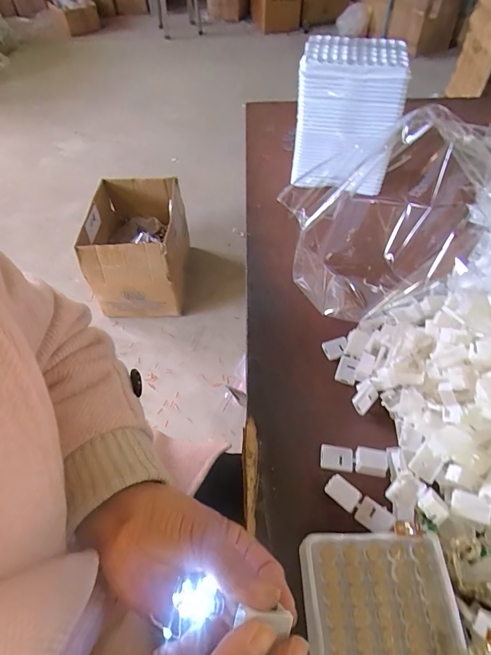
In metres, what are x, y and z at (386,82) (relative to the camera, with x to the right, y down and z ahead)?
(0.166, -0.288, 0.454)

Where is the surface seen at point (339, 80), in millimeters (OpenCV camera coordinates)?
(113, -297, 464)

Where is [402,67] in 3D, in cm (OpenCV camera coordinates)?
(18.3, -30.2, 44.9)

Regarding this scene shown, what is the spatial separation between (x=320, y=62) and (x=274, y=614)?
0.540 meters

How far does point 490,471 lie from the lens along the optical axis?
0.282m

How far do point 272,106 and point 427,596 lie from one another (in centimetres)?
80.8

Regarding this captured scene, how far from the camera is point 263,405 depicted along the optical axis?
0.378 metres

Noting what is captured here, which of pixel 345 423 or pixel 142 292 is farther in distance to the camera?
pixel 142 292

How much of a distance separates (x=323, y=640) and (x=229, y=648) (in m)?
0.103

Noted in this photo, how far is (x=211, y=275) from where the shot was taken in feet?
5.302

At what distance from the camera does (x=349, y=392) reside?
0.378m

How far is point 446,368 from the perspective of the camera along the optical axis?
32.1cm

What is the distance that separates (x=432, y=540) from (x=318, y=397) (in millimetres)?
147

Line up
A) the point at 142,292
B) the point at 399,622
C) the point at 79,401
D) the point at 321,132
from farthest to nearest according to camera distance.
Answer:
the point at 142,292 → the point at 321,132 → the point at 79,401 → the point at 399,622

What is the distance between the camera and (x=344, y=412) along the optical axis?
14.38 inches

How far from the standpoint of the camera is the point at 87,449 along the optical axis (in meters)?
0.277

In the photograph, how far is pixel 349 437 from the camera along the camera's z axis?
34.7cm

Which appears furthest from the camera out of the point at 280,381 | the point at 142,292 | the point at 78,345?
the point at 142,292

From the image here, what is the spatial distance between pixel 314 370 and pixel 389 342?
0.078 meters

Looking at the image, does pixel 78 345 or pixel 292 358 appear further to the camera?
pixel 292 358

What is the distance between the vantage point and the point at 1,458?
19.3 centimetres

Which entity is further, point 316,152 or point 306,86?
point 316,152

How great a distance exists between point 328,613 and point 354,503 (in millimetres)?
79
